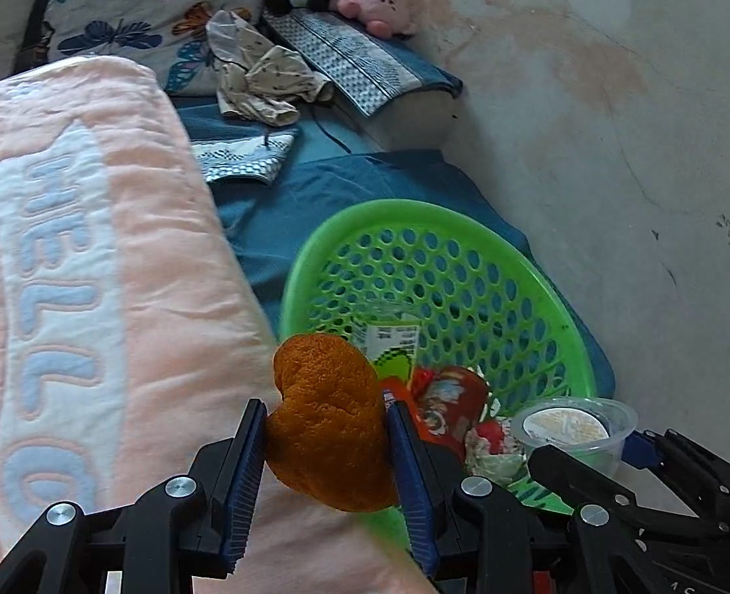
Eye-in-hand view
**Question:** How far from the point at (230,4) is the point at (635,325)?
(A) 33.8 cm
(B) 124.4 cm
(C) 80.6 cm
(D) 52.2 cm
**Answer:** B

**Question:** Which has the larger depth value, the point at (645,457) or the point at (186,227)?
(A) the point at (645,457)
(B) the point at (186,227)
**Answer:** B

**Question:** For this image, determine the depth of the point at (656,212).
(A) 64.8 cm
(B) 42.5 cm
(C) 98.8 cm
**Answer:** A

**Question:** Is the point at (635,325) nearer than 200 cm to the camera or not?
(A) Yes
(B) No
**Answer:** A

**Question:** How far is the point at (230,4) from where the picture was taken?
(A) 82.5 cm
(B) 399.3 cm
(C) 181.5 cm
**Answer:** A

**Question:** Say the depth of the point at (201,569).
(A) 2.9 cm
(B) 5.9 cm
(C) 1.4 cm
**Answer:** B

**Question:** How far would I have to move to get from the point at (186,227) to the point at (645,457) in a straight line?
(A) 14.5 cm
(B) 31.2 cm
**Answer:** B

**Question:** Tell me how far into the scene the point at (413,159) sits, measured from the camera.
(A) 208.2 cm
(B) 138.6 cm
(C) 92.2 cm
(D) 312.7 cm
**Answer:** C

